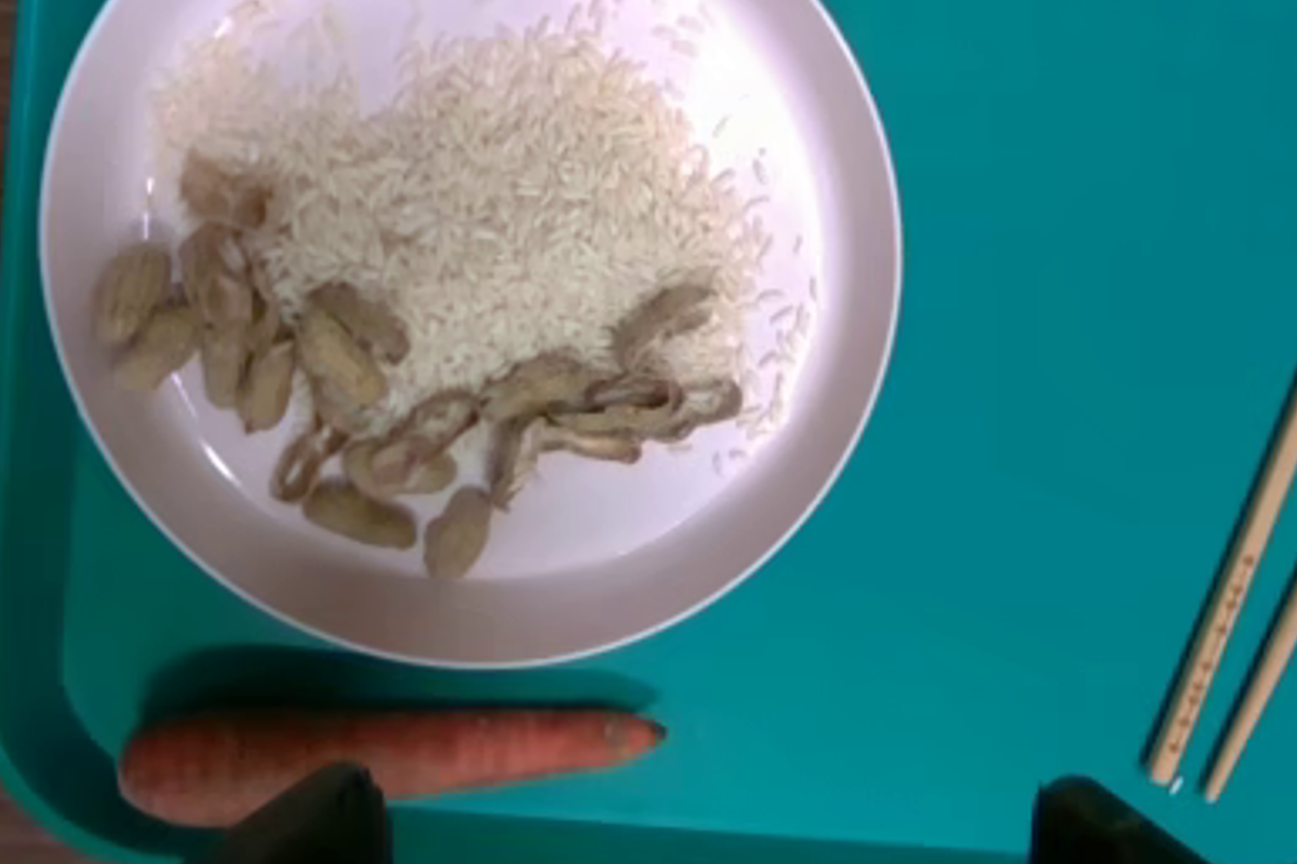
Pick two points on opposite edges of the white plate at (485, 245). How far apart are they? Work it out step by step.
Physical size ≈ 18.4 cm
Edges: (42, 245), (898, 245)
Size in the image = 898 - 42 = 856 px
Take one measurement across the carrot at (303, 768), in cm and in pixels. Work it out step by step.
Physical size ≈ 11.7 cm
Edges: (122, 771), (619, 763)
Size in the image = √((619 - 122)² + (771 - 763)²) = 497 px
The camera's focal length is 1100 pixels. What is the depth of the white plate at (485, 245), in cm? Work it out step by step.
Depth = focal length · physical size / size in the image = 1100 · 18.4 / 856 = 23.6 cm
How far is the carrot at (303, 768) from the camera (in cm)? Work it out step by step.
Depth = focal length · physical size / size in the image = 1100 · 11.7 / 497 = 25.9 cm
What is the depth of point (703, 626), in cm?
29.1
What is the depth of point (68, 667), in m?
0.26
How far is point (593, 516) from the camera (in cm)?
27.4
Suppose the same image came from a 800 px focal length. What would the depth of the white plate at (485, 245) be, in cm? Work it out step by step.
Depth = focal length · physical size / size in the image = 800 · 18.4 / 856 = 17.2 cm
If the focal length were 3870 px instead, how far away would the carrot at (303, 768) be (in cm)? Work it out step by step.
Depth = focal length · physical size / size in the image = 3870 · 11.7 / 497 = 91.1 cm
